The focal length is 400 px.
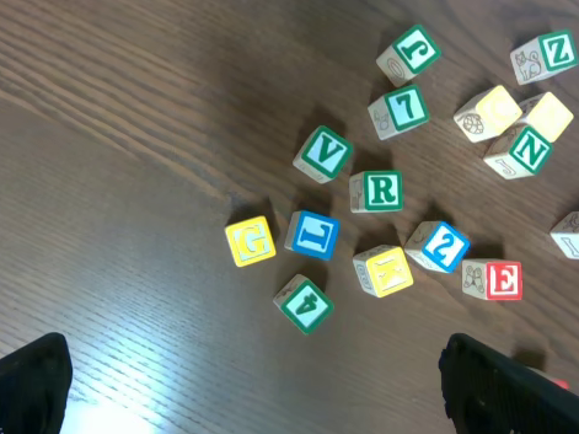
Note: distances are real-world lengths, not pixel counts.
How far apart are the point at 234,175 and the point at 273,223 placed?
0.049 m

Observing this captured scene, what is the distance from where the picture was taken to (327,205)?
326mm

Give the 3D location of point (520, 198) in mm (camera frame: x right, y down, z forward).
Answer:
(197, -16, 360)

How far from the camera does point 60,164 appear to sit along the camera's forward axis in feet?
0.939

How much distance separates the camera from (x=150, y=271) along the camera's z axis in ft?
0.976

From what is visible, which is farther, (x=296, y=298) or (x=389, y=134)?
(x=389, y=134)

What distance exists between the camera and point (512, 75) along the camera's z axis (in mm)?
361

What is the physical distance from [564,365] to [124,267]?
380 mm

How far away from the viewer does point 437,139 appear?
0.346 meters

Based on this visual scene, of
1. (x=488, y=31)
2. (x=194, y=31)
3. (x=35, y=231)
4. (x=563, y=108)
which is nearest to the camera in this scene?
(x=35, y=231)

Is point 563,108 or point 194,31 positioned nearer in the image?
point 194,31

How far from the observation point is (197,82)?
30.8 centimetres

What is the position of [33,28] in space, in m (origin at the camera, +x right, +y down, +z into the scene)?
(-0.195, -0.144, 0.285)

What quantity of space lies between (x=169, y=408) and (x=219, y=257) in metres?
0.122

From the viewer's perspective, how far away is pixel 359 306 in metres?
0.330

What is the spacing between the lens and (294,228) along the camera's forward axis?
29.5 cm

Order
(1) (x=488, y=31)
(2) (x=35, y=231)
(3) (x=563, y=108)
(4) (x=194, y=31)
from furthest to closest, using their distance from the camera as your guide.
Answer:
(1) (x=488, y=31) > (3) (x=563, y=108) > (4) (x=194, y=31) > (2) (x=35, y=231)

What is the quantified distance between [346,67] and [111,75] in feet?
0.614

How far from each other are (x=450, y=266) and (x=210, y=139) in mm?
207

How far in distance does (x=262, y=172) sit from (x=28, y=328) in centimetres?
21.2

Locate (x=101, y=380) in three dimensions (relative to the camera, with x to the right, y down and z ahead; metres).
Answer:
(-0.142, 0.124, 0.289)

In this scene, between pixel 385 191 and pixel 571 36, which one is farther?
pixel 571 36

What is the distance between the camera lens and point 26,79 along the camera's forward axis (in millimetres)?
283
